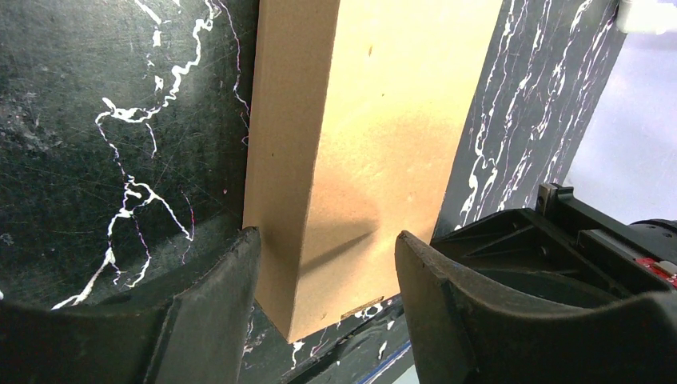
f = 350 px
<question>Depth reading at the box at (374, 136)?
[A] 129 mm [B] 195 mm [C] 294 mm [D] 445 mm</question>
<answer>A</answer>
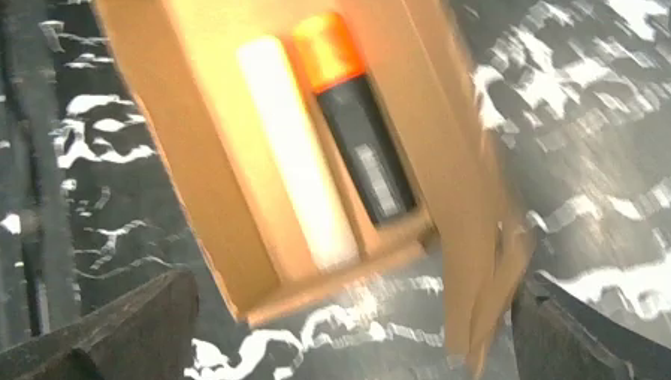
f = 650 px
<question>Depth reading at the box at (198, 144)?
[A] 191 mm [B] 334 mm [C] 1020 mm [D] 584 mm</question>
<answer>B</answer>
